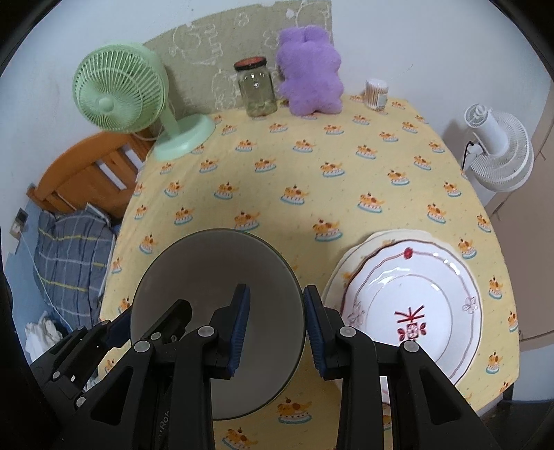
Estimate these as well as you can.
Which one is deeper in the image, the spot at pixel (271, 347) or the spot at pixel (329, 91)? Answer: The spot at pixel (329, 91) is further away.
Which one is deeper in the image, the spot at pixel (157, 243) or the spot at pixel (395, 270)? Answer: The spot at pixel (157, 243) is further away.
Which one is deeper in the image, the spot at pixel (182, 89) or the spot at pixel (340, 233)? Answer: The spot at pixel (182, 89) is further away.
distance from camera to the spot at pixel (109, 353)? Answer: Roughly 23.4 cm.
How far from the spot at pixel (109, 353) is the spot at pixel (157, 243)? Answer: Somewhere around 21.6 cm.
